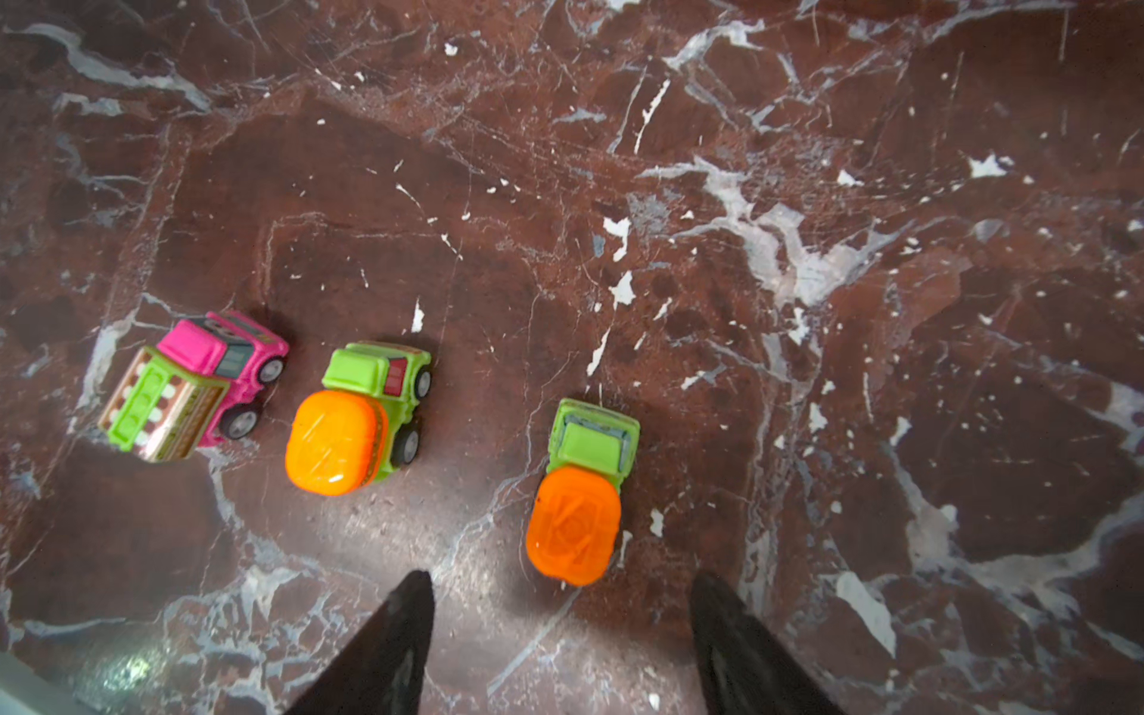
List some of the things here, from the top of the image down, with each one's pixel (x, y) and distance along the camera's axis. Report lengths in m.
1. pink green toy truck: [201, 384], 0.137 m
2. pink green toy truck: [350, 434], 0.124 m
3. green orange toy truck: [574, 523], 0.115 m

